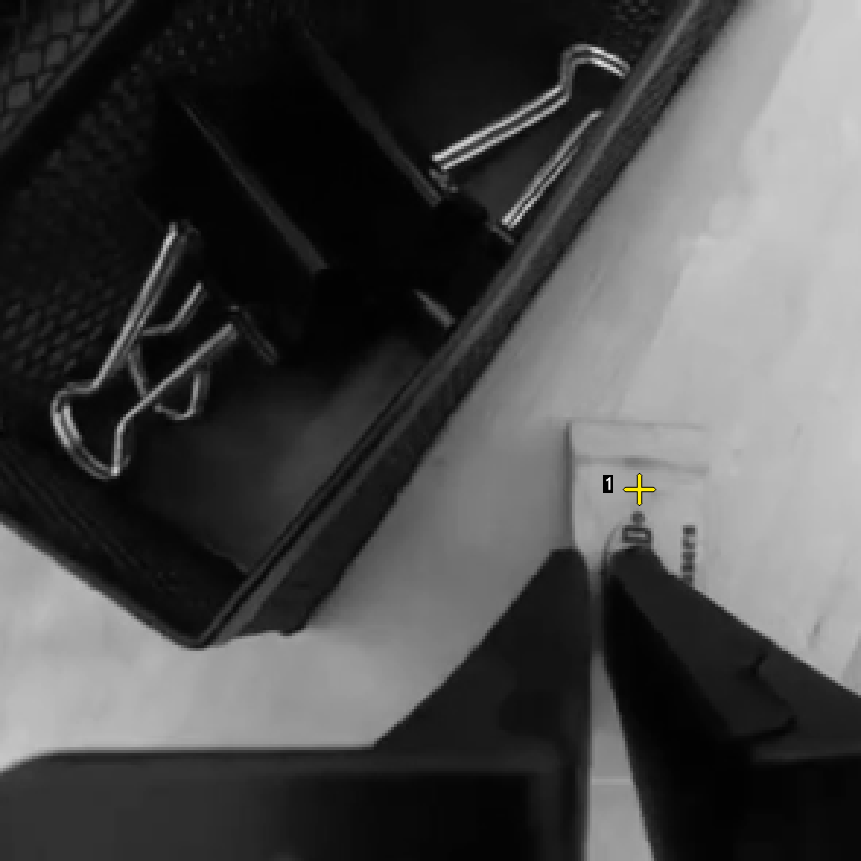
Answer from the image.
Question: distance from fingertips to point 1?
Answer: 0.02 m.

